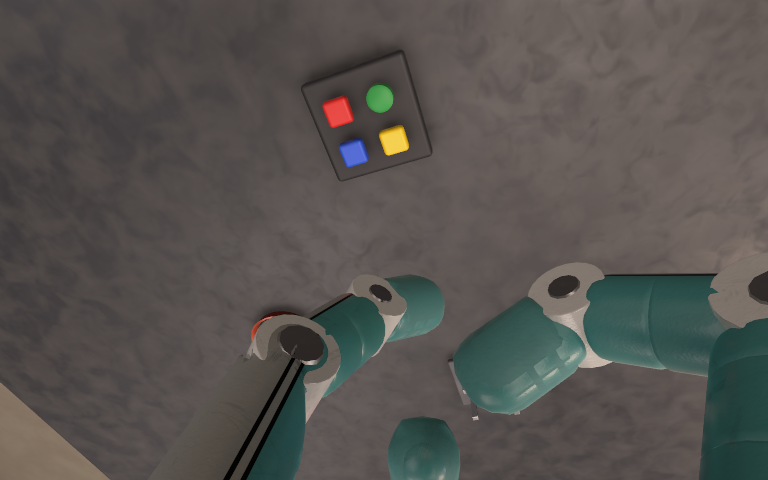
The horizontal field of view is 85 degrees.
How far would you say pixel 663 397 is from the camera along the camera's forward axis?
2.103 feet

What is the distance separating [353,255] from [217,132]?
8.58 inches

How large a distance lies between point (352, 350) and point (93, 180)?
56.7cm

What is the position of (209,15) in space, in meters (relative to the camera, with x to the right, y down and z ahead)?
(-0.172, -0.221, 0.416)

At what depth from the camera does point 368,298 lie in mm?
108

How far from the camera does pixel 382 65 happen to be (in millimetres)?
406

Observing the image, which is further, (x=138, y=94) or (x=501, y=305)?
(x=501, y=305)

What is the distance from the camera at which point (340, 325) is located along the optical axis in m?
0.093

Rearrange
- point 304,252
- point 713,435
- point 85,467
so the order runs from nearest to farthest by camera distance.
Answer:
1. point 713,435
2. point 304,252
3. point 85,467

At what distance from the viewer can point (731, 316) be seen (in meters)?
0.063

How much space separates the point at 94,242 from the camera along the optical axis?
1.887ft

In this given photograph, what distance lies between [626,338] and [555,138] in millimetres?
420

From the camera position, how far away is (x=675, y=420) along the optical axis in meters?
0.665

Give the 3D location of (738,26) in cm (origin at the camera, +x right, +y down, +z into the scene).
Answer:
(32.3, -19.4, 38.5)

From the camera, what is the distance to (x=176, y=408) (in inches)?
29.73

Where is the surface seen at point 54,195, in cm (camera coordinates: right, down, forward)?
(-42.1, -5.7, 54.1)

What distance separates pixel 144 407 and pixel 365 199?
1.952 ft

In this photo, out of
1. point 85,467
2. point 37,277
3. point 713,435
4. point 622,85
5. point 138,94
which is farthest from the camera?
point 85,467

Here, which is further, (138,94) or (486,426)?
(486,426)

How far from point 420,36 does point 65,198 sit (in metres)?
0.484

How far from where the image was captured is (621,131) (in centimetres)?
44.2

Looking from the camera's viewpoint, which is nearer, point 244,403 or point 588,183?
point 244,403

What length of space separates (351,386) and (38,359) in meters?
0.533
